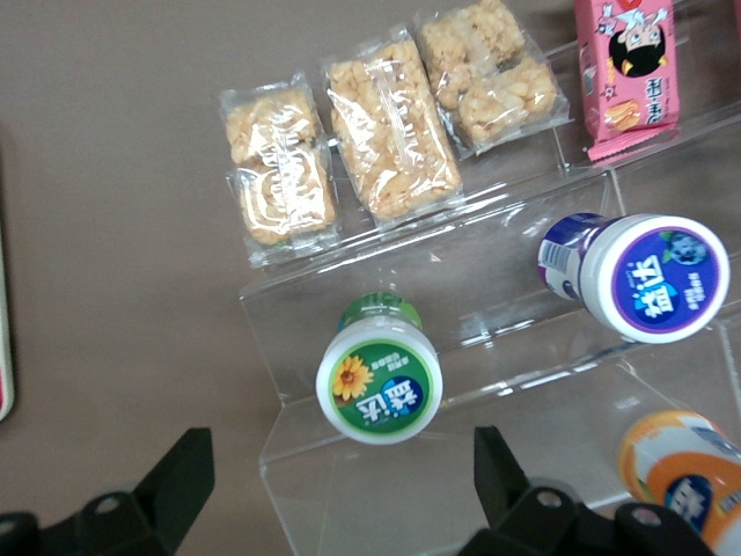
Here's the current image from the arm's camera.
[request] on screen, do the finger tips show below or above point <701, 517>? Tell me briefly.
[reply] In the picture, the finger tips are above point <701, 517>.
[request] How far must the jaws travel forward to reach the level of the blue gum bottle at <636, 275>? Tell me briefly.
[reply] About 3.6 centimetres, forward only.
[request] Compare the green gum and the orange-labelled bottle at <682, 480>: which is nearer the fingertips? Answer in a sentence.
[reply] The green gum — that one's closer.
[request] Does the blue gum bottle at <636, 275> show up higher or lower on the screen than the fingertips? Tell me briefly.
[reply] The blue gum bottle at <636, 275> is higher in the image.
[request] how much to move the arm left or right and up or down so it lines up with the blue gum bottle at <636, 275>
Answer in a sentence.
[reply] Jog 11.8 centimetres to the right and 5.1 centimetres up.
